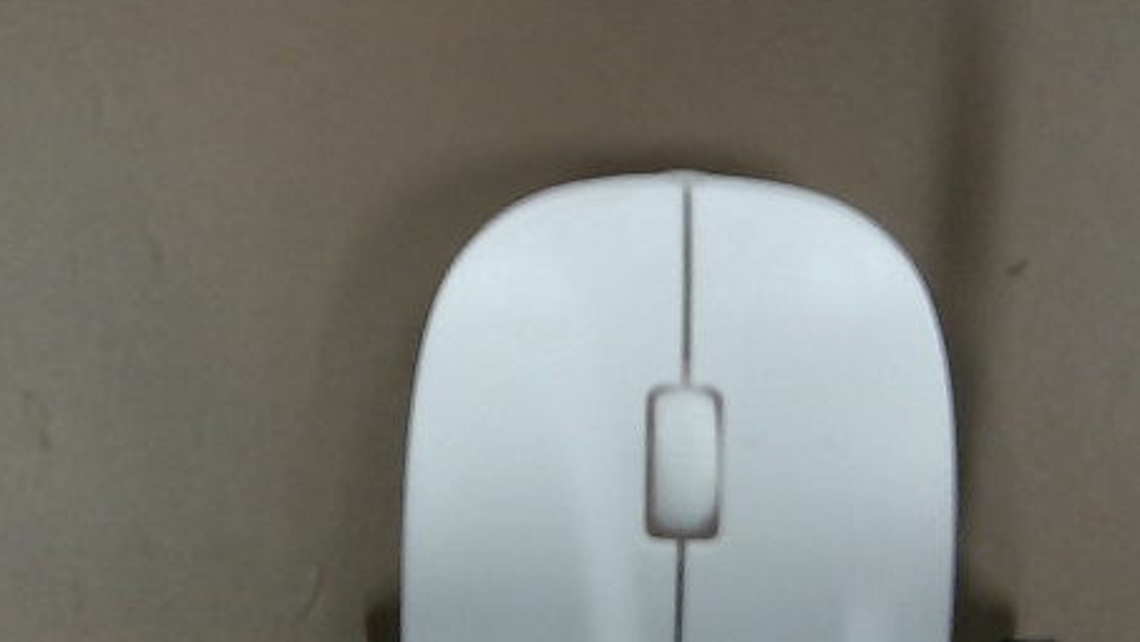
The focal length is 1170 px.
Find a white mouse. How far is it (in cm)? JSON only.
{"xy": [678, 580], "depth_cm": 12.3}
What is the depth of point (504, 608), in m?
0.124
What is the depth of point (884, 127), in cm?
13.2
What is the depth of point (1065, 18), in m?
0.129
